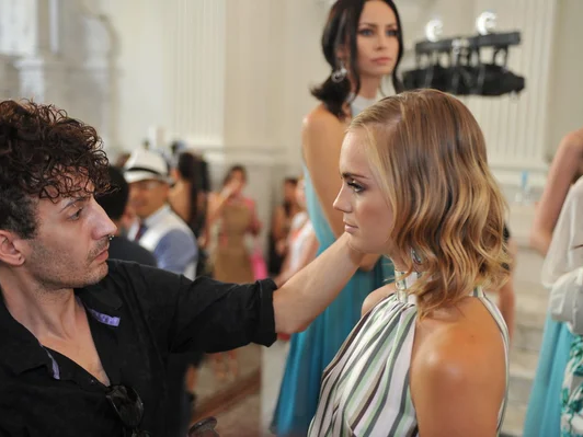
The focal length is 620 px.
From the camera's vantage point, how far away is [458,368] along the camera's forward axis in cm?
94

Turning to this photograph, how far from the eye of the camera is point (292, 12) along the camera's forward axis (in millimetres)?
7320

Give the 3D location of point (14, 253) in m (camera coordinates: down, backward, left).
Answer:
(0.07, -1.28, 0.57)

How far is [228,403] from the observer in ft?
13.2

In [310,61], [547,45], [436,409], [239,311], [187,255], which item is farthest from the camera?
[310,61]

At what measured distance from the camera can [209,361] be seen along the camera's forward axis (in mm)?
4928

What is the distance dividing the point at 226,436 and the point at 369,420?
1.70 feet

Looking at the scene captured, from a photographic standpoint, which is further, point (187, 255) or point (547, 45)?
point (547, 45)

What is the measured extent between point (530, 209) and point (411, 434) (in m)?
3.98

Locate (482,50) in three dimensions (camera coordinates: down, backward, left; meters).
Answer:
(-1.43, -5.28, -1.63)

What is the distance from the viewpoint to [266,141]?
729 centimetres

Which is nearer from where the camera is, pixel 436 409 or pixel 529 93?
pixel 436 409

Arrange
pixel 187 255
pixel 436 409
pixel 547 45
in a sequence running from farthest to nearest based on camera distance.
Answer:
1. pixel 547 45
2. pixel 187 255
3. pixel 436 409

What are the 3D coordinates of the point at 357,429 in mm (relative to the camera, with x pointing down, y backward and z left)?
(375, -1098, -117)

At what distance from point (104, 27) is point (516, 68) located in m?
5.04

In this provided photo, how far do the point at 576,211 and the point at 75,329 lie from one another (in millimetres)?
1424

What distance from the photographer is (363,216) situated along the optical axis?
1155 millimetres

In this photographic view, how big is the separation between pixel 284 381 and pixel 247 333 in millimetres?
659

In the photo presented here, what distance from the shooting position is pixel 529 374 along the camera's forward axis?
3.53 metres

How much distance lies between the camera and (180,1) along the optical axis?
6887 mm

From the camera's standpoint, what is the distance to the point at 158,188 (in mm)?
3407

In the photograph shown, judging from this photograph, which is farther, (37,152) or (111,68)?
(111,68)

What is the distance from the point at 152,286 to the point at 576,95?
5192 mm
